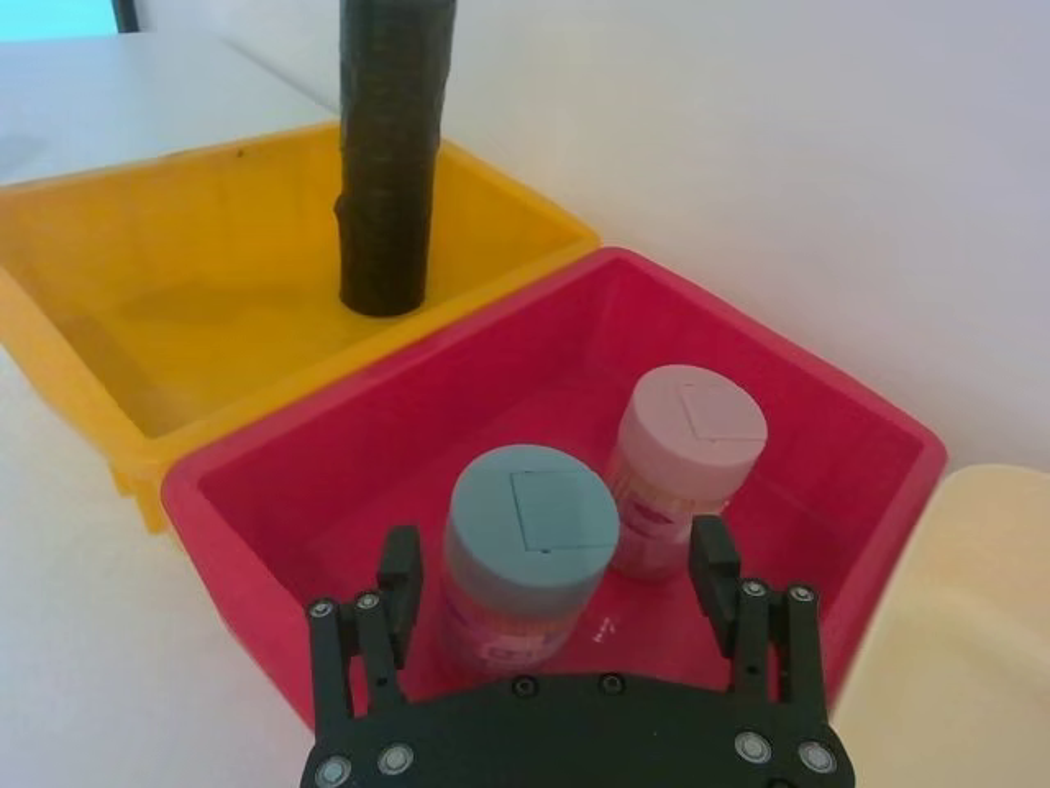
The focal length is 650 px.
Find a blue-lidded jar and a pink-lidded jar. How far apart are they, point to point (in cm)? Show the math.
Blue-lidded jar: at (529, 550), depth ~ 17.2 cm
Pink-lidded jar: at (686, 450), depth ~ 21.2 cm
Gap across the image ~ 5.7 cm
Depth gap = 21.2 - 17.2 = 4.0 cm
Distance = sqrt(gap across the image**2 + depth gap**2) = sqrt(5.7**2 + 4.0**2) = 7.0 cm
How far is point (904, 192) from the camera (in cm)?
28.3
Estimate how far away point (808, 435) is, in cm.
28.4
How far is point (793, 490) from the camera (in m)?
0.299
